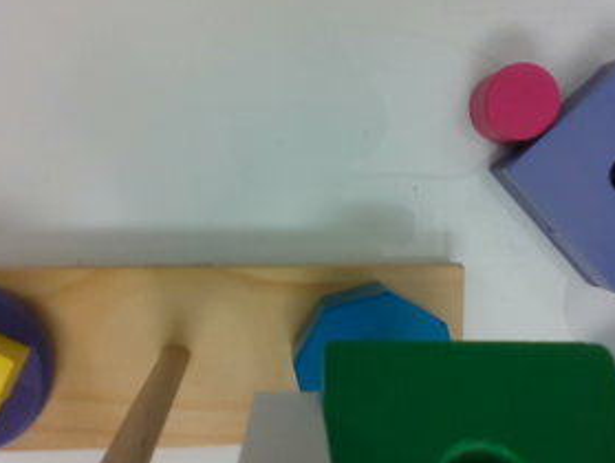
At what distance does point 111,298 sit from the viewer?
0.313 meters

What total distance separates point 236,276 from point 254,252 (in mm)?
21

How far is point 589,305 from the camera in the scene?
1.126 feet

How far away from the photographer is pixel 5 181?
0.323 meters

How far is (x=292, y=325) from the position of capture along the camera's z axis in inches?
12.54

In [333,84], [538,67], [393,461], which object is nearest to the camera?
[393,461]

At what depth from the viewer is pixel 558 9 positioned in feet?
1.081

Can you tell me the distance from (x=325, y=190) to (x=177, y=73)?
90 mm

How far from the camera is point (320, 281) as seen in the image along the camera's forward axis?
1.042 feet

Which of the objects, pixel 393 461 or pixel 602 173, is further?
pixel 602 173

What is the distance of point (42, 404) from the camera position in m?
0.305

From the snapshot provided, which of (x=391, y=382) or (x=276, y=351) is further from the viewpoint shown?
(x=276, y=351)

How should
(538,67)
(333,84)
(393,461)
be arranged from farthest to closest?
(333,84), (538,67), (393,461)

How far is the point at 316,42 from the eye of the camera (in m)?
0.325

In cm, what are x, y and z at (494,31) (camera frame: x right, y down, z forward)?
(9.0, -9.6, 32.9)

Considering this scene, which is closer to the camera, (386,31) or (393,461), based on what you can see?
(393,461)

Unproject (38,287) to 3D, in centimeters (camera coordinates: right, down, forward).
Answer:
(-12.2, 2.6, 31.0)

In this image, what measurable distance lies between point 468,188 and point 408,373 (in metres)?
0.232

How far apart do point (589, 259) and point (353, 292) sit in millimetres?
110

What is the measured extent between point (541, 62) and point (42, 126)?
0.790 ft

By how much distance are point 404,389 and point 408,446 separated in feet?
0.035

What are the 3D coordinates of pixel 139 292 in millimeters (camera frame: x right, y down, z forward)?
(-77, 28, 313)

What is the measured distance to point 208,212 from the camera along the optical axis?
32.9cm
